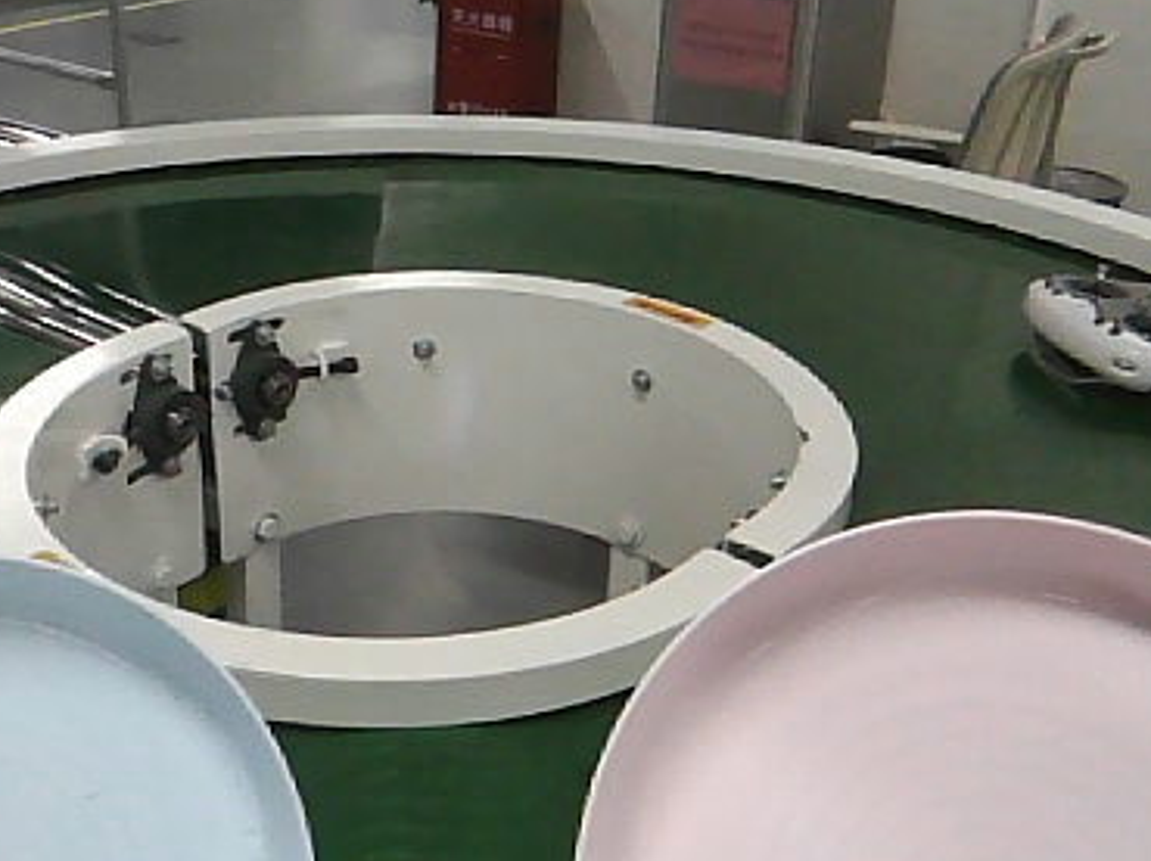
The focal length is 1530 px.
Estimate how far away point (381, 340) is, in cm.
136.6
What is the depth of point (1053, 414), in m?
1.239
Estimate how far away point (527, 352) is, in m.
1.364
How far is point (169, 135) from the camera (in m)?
1.776
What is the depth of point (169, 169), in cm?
177.3
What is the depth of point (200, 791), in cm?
39.7
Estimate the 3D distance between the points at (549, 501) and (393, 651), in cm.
58.4
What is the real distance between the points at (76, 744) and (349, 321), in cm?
97.6
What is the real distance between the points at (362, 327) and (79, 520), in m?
0.320
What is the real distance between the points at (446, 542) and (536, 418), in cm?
123.1
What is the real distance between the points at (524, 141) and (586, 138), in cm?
7.6
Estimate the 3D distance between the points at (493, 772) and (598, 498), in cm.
59.3
